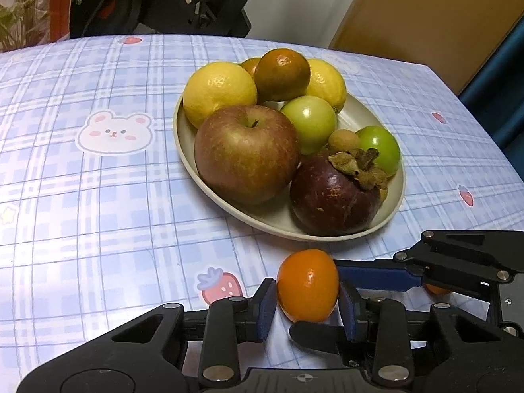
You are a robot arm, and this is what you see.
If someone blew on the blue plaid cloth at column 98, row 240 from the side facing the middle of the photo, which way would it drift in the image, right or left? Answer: Left.
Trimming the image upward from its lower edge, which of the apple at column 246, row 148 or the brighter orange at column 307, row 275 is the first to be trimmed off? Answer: The brighter orange.
